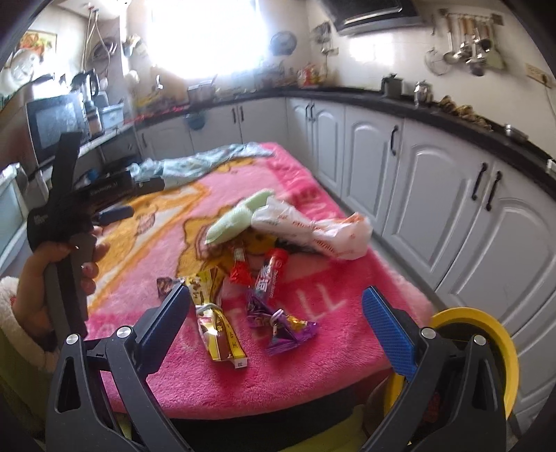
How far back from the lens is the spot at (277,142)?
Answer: 178.7 cm.
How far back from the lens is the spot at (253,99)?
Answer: 151.3 cm.
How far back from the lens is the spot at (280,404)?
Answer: 15.8 cm.
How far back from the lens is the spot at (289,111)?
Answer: 159.4 cm.
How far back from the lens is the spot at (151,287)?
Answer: 28.0 cm.
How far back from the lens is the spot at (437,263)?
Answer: 65.2 cm.
